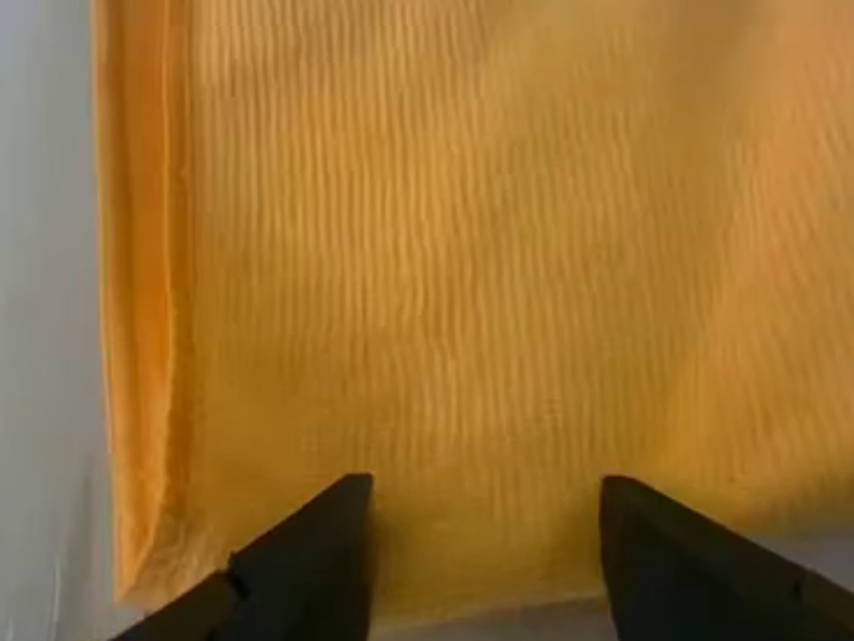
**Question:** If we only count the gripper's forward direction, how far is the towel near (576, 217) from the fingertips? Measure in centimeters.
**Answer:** 3.0 cm

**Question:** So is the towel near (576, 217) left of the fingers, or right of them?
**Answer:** right

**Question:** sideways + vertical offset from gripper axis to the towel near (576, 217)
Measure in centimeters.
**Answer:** 1.6 cm right / 3.8 cm up

